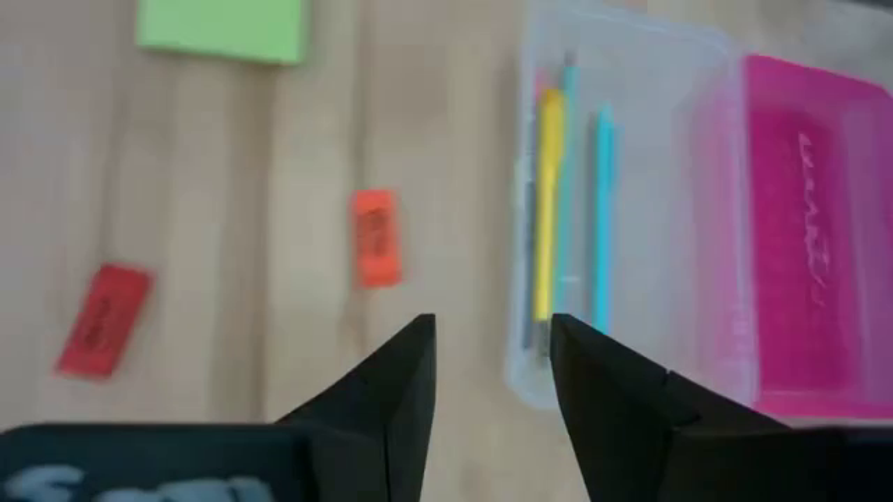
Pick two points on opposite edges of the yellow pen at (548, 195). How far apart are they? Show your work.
Actual size ≈ 13.5 cm
Edges: (543, 321), (553, 90)
Size in pixels = √((553 − 543)² + (321 − 90)²) = 231 px
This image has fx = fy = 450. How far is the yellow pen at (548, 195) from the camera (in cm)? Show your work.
Distance from the camera = focal length × actual size / size in pixels = 450 × 13.5 / 231 = 26.3 cm
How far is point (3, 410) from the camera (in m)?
0.190
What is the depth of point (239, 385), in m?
0.213
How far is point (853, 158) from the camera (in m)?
0.317
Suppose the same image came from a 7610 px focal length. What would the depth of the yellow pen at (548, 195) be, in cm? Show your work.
Distance from the camera = focal length × actual size / size in pixels = 7610 × 13.5 / 231 = 444.7 cm
